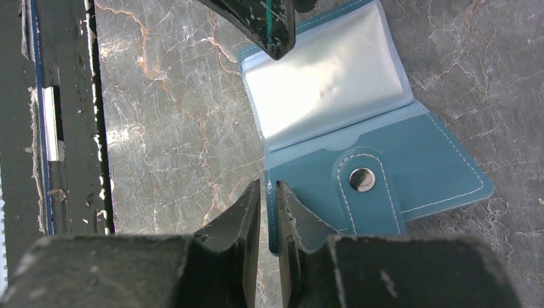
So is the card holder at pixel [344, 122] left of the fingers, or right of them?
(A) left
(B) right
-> (B)
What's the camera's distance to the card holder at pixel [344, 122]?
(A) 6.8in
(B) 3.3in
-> (A)
